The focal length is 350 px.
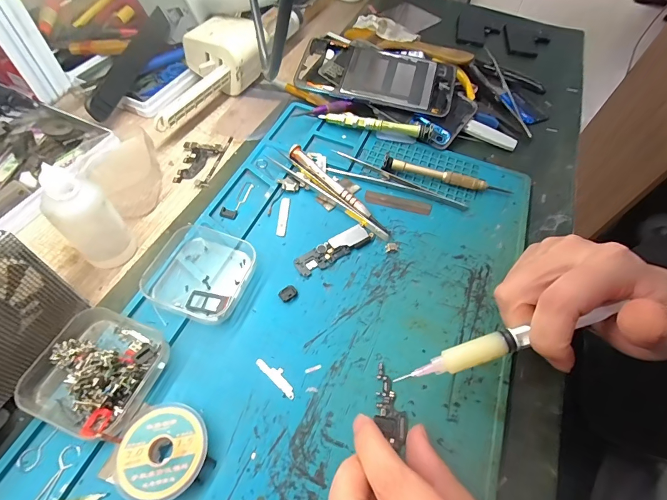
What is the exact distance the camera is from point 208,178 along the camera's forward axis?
0.31 m

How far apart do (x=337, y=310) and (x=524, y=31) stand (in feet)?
1.63

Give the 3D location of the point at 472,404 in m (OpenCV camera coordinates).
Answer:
(0.086, 0.095, 0.217)

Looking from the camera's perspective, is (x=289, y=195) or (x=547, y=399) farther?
(x=289, y=195)

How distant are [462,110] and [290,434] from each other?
1.091 feet

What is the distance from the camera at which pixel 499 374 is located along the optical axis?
225 millimetres

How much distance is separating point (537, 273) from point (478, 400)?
86 mm

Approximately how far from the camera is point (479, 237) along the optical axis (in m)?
0.29

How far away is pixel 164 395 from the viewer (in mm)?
208

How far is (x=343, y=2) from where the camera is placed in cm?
51.7

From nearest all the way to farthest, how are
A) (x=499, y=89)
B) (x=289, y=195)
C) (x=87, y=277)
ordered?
(x=87, y=277)
(x=289, y=195)
(x=499, y=89)

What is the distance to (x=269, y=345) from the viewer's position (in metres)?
0.23

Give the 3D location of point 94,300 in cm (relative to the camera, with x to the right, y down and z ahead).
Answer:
(-16.3, 3.5, 23.9)

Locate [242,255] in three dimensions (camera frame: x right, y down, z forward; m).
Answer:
(-0.067, 0.004, 0.258)

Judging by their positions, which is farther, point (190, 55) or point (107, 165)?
point (190, 55)

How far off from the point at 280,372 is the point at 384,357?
6.7 centimetres

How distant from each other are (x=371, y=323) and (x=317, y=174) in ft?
0.45

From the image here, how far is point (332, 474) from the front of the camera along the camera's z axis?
193 mm

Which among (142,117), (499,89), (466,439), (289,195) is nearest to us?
(466,439)

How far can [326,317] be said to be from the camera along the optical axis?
243mm

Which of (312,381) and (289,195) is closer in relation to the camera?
(312,381)

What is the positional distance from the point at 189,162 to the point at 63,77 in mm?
167

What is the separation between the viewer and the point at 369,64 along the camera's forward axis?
0.37m
